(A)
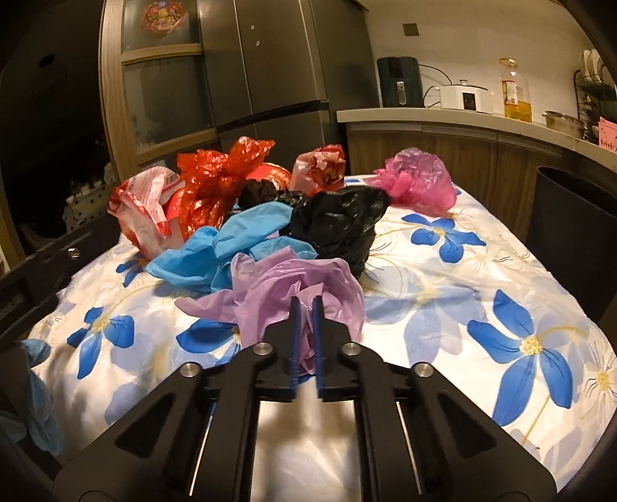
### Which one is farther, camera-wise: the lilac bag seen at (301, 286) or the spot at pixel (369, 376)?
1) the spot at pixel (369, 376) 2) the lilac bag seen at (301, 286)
2) the lilac bag seen at (301, 286)

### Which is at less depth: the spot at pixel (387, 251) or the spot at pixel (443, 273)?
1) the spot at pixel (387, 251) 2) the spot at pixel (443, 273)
2) the spot at pixel (443, 273)

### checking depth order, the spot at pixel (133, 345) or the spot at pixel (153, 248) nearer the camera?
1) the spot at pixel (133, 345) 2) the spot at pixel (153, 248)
1) the spot at pixel (133, 345)

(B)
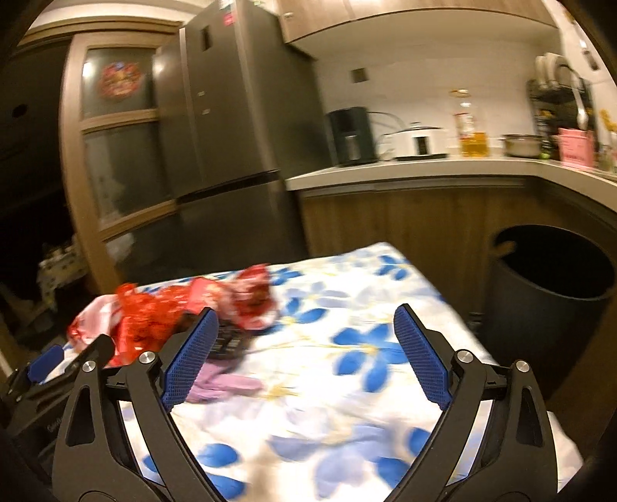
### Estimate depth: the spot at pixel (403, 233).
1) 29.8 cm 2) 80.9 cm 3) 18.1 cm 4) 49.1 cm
2) 80.9 cm

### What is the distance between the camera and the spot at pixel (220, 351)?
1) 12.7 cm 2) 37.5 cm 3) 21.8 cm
3) 21.8 cm

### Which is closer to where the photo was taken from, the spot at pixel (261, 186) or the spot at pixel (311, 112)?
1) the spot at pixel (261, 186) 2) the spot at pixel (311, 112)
1) the spot at pixel (261, 186)

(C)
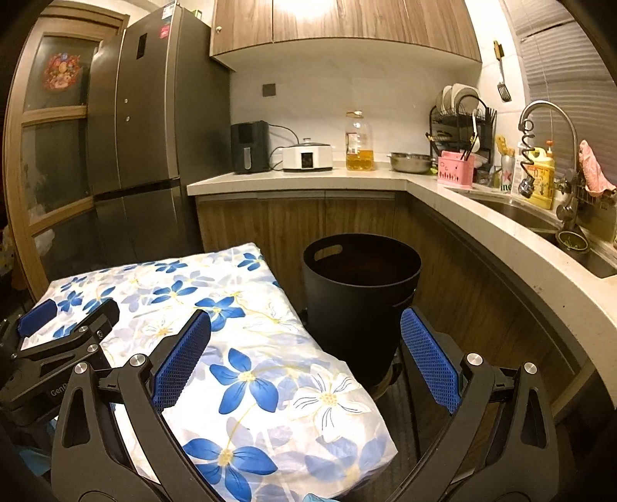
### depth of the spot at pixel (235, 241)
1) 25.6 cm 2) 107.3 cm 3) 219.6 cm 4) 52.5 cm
2) 107.3 cm

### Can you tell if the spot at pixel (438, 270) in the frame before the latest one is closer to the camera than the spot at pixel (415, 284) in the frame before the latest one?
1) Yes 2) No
2) No

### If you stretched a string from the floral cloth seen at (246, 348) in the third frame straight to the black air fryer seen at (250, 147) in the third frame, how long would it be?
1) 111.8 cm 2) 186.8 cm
1) 111.8 cm

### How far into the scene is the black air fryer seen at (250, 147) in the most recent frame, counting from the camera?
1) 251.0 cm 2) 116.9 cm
2) 116.9 cm

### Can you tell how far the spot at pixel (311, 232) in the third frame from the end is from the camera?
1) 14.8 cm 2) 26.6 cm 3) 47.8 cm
1) 14.8 cm

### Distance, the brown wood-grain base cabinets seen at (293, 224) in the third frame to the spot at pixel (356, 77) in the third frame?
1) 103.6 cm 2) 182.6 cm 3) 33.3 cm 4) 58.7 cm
1) 103.6 cm

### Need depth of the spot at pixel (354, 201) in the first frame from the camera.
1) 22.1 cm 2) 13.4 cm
2) 13.4 cm

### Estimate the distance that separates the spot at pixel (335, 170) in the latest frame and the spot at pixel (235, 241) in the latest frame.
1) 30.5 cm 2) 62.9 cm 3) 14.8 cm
2) 62.9 cm

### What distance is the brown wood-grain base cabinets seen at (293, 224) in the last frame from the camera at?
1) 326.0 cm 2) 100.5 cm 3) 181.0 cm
2) 100.5 cm

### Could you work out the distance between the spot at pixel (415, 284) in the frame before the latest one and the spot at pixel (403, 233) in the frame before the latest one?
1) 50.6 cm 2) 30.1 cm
1) 50.6 cm

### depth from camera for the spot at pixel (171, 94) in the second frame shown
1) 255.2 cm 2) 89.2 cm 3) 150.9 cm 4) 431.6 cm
2) 89.2 cm

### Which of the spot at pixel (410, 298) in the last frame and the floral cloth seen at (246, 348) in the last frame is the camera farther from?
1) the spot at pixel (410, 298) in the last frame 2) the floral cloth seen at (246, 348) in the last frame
1) the spot at pixel (410, 298) in the last frame

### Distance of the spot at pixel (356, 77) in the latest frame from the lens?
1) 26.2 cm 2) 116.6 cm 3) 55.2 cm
2) 116.6 cm

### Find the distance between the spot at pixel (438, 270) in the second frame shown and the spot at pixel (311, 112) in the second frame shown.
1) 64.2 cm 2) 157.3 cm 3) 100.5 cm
3) 100.5 cm

